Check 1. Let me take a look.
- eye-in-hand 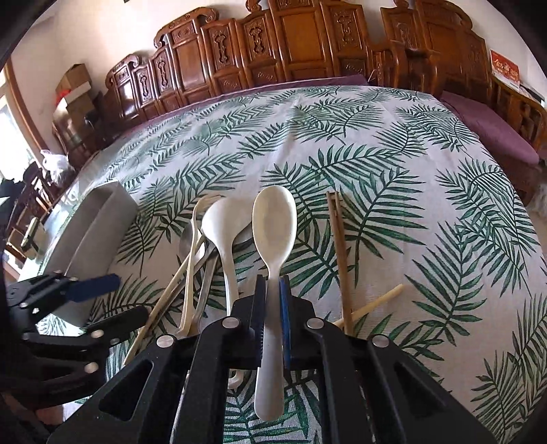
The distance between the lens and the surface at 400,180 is 18.6 centimeters.
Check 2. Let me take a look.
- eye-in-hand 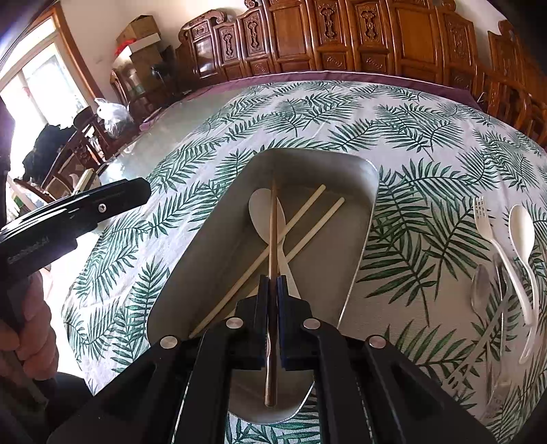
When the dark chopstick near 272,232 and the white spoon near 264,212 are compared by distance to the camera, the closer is the dark chopstick.
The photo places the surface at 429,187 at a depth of 18.7 centimeters.
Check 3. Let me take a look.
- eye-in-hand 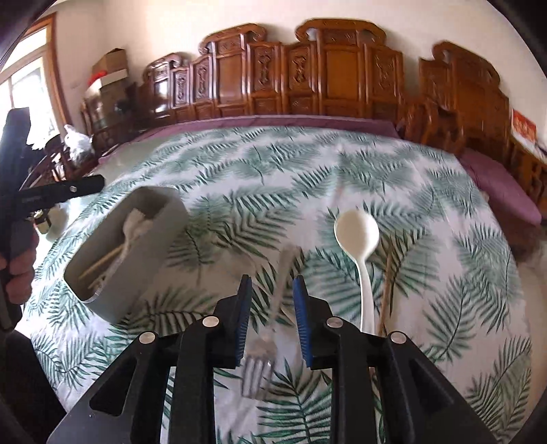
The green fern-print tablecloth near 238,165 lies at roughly 42.0 centimeters from the camera.
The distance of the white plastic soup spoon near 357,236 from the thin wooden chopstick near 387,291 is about 7.3 centimeters.
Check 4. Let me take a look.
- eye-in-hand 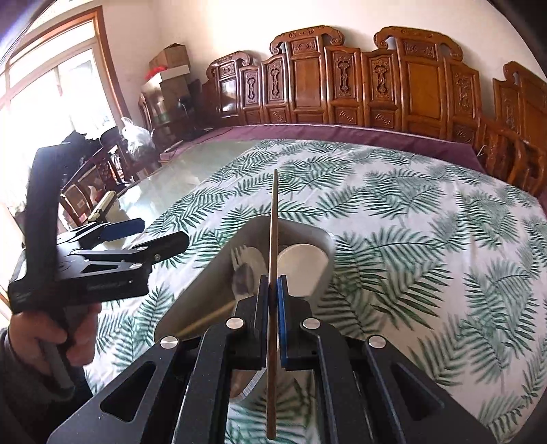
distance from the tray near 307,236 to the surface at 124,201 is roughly 68.0 centimeters
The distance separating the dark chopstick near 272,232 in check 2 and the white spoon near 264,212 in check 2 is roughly 5.7 centimeters.
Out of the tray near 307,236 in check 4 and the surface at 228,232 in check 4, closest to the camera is the tray near 307,236 in check 4.
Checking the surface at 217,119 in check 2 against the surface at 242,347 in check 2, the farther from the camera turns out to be the surface at 217,119 in check 2.
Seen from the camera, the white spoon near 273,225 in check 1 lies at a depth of 14.7 centimeters.
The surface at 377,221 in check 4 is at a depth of 30.0 centimeters.
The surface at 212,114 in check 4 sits 161.8 centimeters from the camera.
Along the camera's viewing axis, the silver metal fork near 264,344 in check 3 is 17.0 centimeters out.
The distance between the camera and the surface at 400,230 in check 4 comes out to 27.4 centimeters.
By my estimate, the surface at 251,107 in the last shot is 137.6 centimeters from the camera.
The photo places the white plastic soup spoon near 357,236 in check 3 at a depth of 23.2 centimeters.
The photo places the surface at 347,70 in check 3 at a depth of 84.3 centimeters.
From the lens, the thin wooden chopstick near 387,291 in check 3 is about 19.0 centimeters away.
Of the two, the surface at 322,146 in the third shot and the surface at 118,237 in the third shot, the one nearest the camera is the surface at 118,237 in the third shot.
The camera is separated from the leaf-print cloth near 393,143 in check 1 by 23.0 centimeters.
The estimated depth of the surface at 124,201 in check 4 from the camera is 60.9 centimeters.
